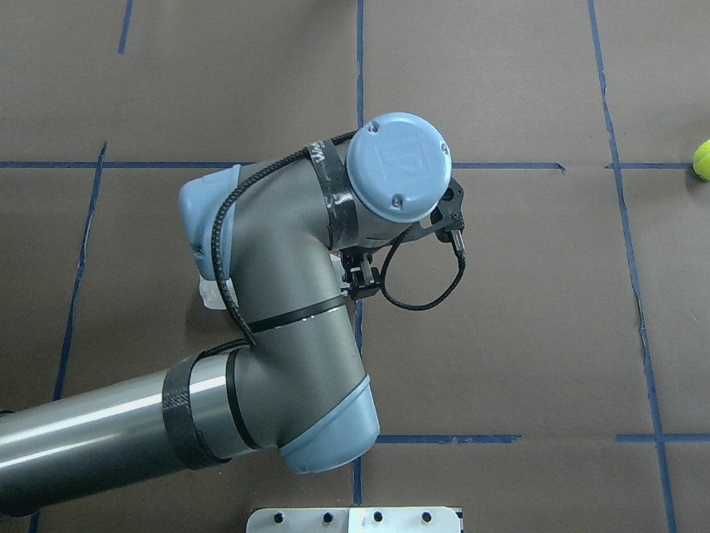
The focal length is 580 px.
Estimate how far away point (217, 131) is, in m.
0.919
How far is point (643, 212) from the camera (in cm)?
87.1
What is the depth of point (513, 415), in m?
0.768
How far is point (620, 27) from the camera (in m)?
0.991
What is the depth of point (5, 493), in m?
0.414
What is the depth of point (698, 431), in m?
0.763
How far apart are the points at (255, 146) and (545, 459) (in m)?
0.613
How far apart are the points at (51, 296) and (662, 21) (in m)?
1.068
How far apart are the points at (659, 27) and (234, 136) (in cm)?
74.0
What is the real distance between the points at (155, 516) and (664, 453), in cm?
65.6
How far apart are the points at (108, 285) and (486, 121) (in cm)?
62.2
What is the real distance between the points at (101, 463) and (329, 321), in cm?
18.9
